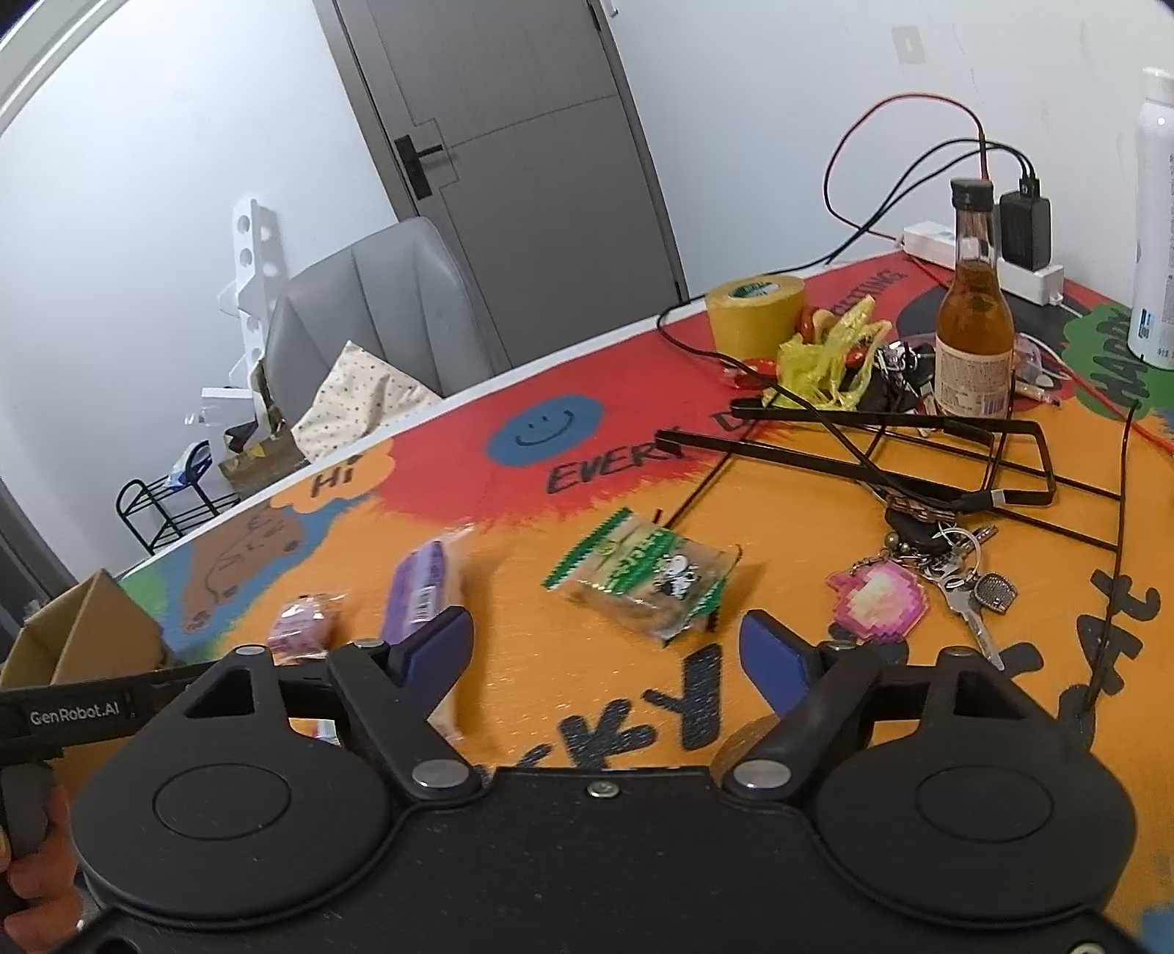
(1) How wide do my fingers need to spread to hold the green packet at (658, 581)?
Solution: Approx. 0.050 m.
